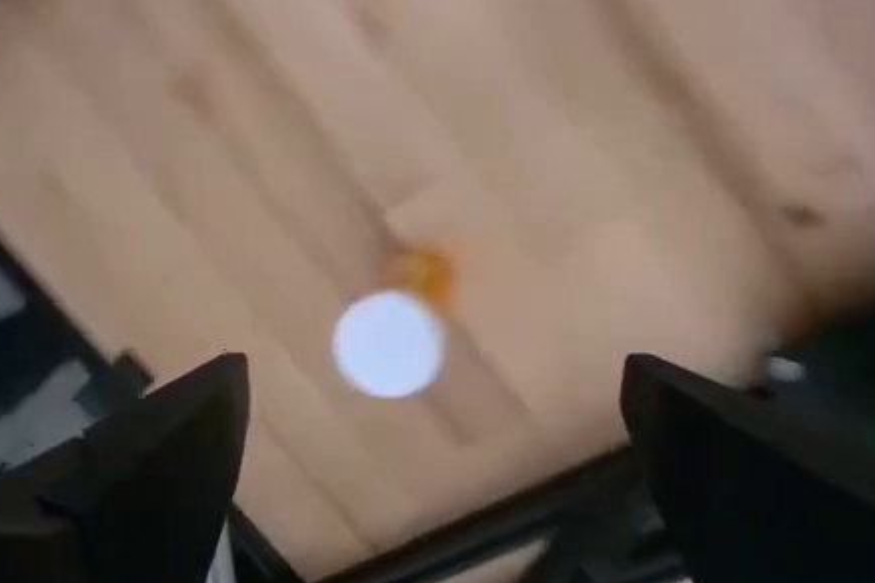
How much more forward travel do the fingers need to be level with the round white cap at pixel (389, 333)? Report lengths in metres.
0.14 metres
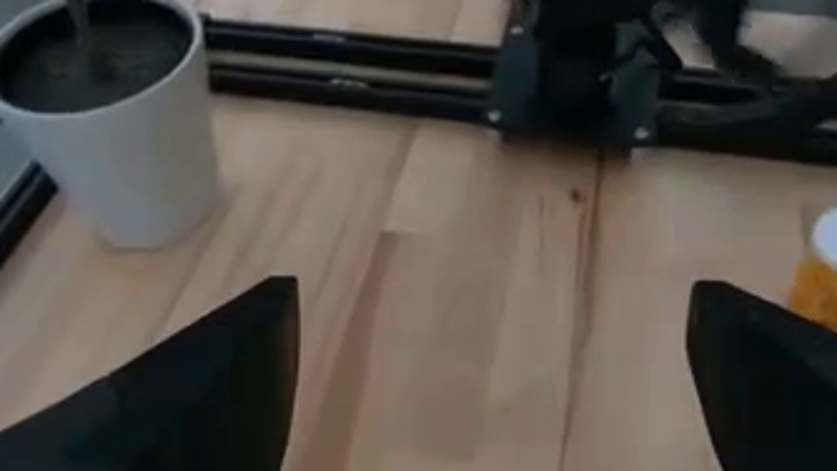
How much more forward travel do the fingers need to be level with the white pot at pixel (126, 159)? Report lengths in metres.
0.36 metres
